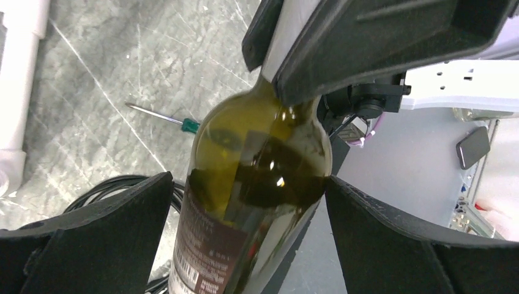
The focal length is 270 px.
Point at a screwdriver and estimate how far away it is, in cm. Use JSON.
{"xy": [190, 125], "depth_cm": 35.3}
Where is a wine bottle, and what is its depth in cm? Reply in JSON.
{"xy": [260, 165], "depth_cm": 10.8}
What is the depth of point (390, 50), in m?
0.095
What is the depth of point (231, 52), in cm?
40.1
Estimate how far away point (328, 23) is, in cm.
8.0
